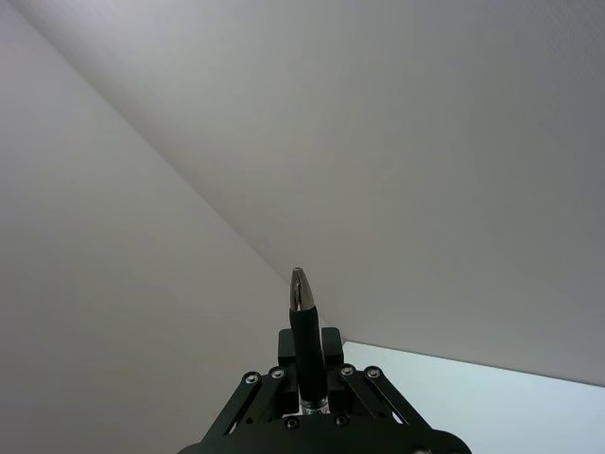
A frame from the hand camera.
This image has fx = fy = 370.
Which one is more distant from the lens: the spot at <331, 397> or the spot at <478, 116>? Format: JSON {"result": "spot at <478, 116>"}
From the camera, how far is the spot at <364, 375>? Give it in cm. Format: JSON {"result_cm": 13.5}
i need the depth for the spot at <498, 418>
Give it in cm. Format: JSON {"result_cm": 47.1}
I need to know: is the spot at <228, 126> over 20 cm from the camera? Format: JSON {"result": true}
